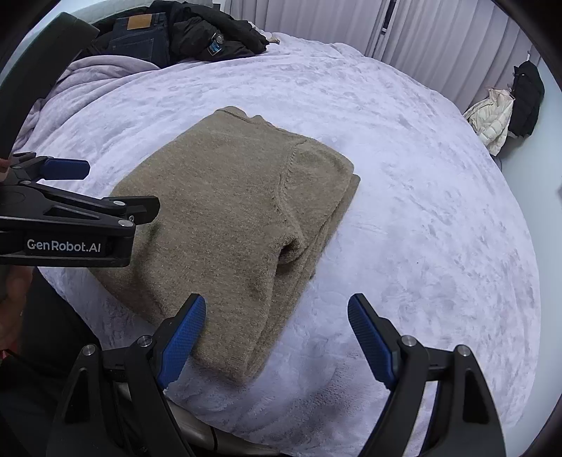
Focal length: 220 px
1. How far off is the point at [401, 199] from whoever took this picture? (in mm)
The point at [401, 199] sits about 252 mm away.
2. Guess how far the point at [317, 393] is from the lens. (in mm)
About 133 mm from the camera.
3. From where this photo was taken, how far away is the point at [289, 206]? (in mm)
The point at [289, 206] sits about 170 mm away.
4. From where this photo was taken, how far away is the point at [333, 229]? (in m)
The point at [333, 229] sits about 0.205 m away.
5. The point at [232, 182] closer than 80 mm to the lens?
no
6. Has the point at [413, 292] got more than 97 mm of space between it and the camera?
yes
